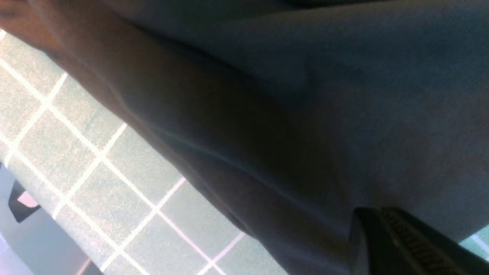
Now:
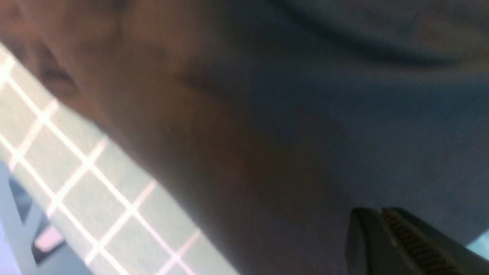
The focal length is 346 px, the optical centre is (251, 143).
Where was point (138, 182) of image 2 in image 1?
[106, 125]
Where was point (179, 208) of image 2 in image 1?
[156, 156]
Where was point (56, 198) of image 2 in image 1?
[13, 147]
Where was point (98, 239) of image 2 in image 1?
[65, 193]
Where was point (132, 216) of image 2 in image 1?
[102, 166]
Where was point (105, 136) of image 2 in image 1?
[63, 68]
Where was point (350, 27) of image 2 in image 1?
out of view
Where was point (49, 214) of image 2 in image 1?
[8, 166]
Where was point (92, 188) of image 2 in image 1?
[52, 133]
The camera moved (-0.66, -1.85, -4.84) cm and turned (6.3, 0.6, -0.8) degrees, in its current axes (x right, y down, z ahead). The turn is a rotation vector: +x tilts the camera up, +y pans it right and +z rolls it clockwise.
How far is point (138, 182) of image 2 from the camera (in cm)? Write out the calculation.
In image 1: (106, 125)
Lens distortion: small
Without the rotation = (106, 125) rotated by (-6.3, -0.6, 0.8) degrees = (102, 161)
Shift in x = 102 - 138 = -36 px
Pixels from centre = 102 - 251 = -149 px
Depth = (focal length × move right - pixels from centre × move ahead) / shift = (346 × (-0.66) - (-149) × (-4.84)) / (-36) = (-228.36 - 721.16) / (-36) = -949.52 / (-36) = 26.4 cm
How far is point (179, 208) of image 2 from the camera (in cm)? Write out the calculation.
In image 1: (156, 156)
Lens distortion: small
Without the rotation = (156, 156) rotated by (-6.3, -0.6, 0.8) degrees = (151, 193)
Shift in x = 151 - 179 = -28 px
Pixels from centre = 151 - 251 = -100 px
Depth = (focal length × move right - pixels from centre × move ahead) / shift = (346 × (-0.66) - (-100) × (-4.84)) / (-28) = (-228.36 - 484) / (-28) = -712.36 / (-28) = 25.4 cm
